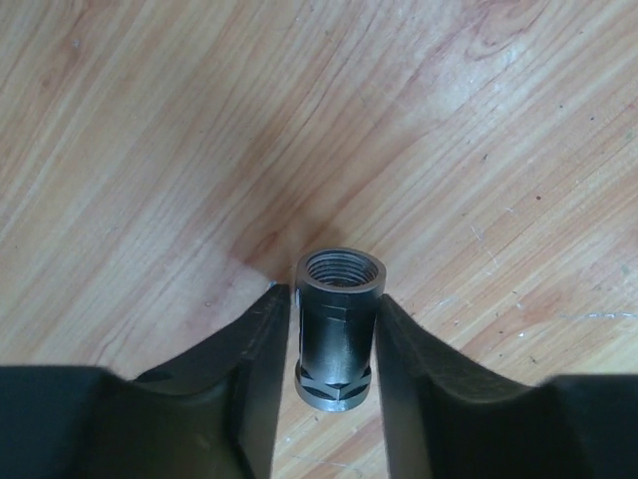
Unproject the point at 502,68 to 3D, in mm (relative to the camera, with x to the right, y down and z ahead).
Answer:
(54, -50, 124)

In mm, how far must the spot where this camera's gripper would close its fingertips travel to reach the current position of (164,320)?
60

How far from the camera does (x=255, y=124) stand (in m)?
0.13

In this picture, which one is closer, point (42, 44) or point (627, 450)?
point (627, 450)

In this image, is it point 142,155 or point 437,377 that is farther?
point 142,155

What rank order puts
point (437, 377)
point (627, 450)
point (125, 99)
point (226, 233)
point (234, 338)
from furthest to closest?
1. point (226, 233)
2. point (125, 99)
3. point (234, 338)
4. point (437, 377)
5. point (627, 450)

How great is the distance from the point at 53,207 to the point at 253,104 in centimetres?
6.9

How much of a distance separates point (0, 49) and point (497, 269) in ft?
0.54

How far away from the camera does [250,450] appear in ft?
0.24

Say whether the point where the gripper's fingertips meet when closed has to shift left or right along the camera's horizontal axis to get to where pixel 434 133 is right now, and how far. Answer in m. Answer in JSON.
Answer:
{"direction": "right", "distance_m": 0.031}

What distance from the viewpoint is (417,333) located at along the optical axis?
10.1cm

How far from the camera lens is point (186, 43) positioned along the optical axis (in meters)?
0.11

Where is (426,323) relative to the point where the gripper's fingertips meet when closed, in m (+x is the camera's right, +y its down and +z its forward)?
(0.038, 0.013, 0.018)

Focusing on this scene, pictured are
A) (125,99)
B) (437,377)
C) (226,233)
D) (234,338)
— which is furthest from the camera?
(226,233)

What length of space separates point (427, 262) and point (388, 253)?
0.01 m

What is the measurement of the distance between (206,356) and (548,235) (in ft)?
0.42

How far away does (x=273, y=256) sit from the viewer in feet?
0.48

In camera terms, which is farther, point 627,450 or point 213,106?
point 213,106

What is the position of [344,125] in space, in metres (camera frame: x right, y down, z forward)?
(0.008, -0.034, 0.128)

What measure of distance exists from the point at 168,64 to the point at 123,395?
10.3 cm

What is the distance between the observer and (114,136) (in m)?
0.12

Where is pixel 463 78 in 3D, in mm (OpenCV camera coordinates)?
(42, -47, 124)

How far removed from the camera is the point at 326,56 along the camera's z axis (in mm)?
119

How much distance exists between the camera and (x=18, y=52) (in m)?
0.11

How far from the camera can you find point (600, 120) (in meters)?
0.13

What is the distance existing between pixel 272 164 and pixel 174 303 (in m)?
0.06

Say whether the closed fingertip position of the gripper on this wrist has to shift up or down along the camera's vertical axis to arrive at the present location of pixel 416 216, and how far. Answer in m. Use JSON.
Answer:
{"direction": "up", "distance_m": 0.028}
